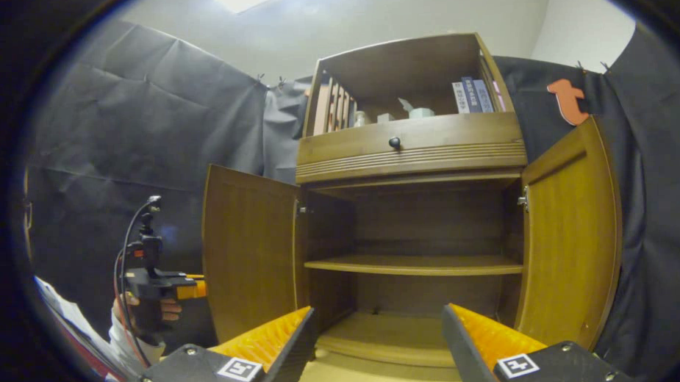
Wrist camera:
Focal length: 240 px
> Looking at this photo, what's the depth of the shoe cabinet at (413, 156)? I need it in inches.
20 inches
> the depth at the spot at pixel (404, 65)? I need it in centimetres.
79 centimetres
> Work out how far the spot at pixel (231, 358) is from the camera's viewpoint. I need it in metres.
0.06 metres
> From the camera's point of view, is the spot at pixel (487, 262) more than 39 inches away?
Nope
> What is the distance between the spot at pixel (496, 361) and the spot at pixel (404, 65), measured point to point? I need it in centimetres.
100 centimetres
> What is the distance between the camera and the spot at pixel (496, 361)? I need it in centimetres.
6 centimetres
